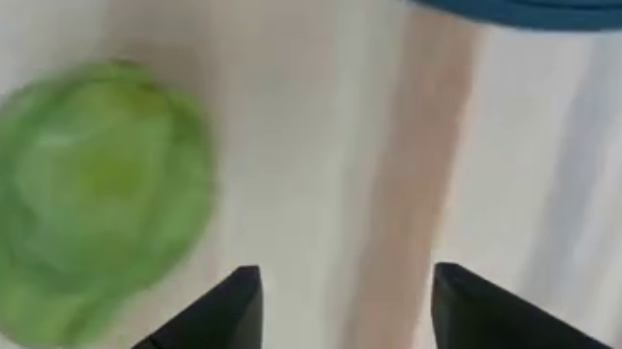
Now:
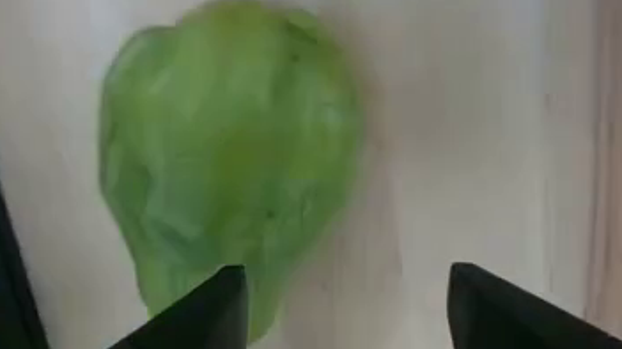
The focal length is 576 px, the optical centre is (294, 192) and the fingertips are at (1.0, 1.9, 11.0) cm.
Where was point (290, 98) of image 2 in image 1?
[173, 172]
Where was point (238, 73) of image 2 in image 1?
[133, 148]
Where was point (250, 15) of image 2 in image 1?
[147, 99]
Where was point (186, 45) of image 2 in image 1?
[89, 115]
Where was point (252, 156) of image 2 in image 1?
[133, 216]
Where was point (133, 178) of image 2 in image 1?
[10, 211]
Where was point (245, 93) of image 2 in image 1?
[137, 165]
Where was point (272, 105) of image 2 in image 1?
[158, 176]
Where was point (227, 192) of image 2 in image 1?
[105, 242]
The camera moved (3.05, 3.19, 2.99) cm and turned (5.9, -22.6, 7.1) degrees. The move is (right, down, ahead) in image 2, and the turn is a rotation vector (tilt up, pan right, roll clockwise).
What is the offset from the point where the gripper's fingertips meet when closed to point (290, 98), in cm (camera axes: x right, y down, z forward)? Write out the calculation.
Match in image 1: (173, 172)
Lens distortion: small
With the camera's turn undone = (173, 172) rotated by (-5.9, 22.6, -7.1) degrees = (405, 233)
Shift in y = 233 - 98 = 135 px
Pixels from centre = 233 - 192 = 41 px
Depth = (focal length · move down - pixels from centre · move ahead) / shift = (576 · 3.19 - 41 · 2.99) / 135 = (1837.44 - 122.59) / 135 = 1714.85 / 135 = 12.7 cm
Right of the camera = (x - centre x) · depth / focal length = (290 - 294) · 12.7 / 576 = -0.1 cm
Down from the camera = (y - centre y) · depth / focal length = (98 - 192) · 12.7 / 576 = -2.1 cm
Offset = (right, down, depth) - fingertips = (-0.1, -2.1, 12.7) - (1.0, 1.9, 11.0) = (-1.1, -4.0, 1.7) cm
Would the fingertips close on that exact spot? no
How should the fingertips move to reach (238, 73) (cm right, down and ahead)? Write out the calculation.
Match in image 1: (133, 148)
Lens distortion: small
With the camera's turn undone = (133, 148) rotated by (-5.9, 22.6, -7.1) degrees = (364, 214)
Shift in y = 214 - 73 = 141 px
Pixels from centre = 214 - 192 = 22 px
Depth = (focal length · move down - pixels from centre · move ahead) / shift = (576 · 3.19 - 22 · 2.99) / 141 = (1837.44 - 65.78) / 141 = 1771.66 / 141 = 12.6 cm
Right of the camera = (x - centre x) · depth / focal length = (238 - 294) · 12.6 / 576 = -1.2 cm
Down from the camera = (y - centre y) · depth / focal length = (73 - 192) · 12.6 / 576 = -2.6 cm
Offset = (right, down, depth) - fingertips = (-1.2, -2.6, 12.6) - (1.0, 1.9, 11.0) = (-2.2, -4.5, 1.6) cm
Would the fingertips close on that exact spot? no
